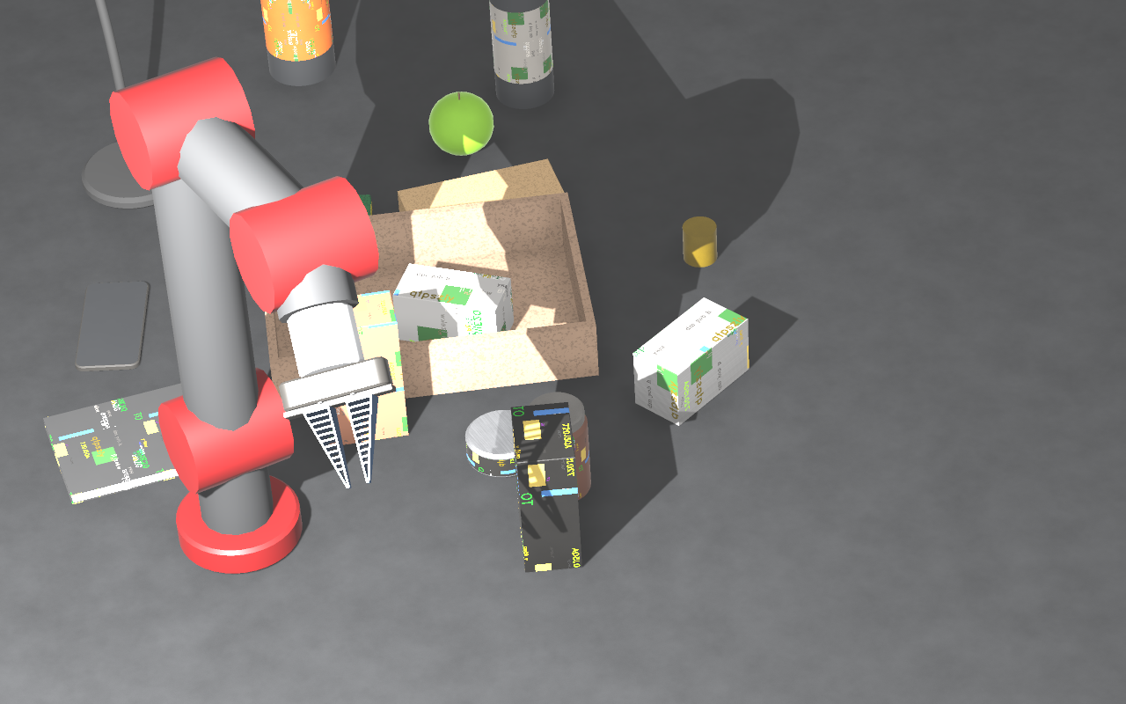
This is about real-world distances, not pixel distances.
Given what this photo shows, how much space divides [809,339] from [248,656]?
806mm

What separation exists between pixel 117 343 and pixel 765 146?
0.866 m

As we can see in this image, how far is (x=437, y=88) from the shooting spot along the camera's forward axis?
4610 millimetres

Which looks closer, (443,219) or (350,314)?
(350,314)

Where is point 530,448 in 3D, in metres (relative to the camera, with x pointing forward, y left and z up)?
(3.809, 0.035, -0.104)

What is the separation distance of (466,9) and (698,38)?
1.053 feet

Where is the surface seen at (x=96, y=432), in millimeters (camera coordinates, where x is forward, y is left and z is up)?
(4093, 540, -93)

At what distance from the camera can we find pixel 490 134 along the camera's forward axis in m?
4.473

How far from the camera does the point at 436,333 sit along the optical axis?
13.740ft

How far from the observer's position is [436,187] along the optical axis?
438.3cm

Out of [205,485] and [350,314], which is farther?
[205,485]

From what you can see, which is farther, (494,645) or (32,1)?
(32,1)

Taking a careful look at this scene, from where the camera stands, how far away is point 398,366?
401.6cm

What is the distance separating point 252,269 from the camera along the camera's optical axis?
3512mm

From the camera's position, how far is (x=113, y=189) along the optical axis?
14.584 ft

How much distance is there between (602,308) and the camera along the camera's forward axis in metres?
4.245

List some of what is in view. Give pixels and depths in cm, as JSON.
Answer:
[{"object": "can", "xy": [492, 444], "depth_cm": 401.0}]

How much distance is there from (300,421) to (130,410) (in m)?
0.199
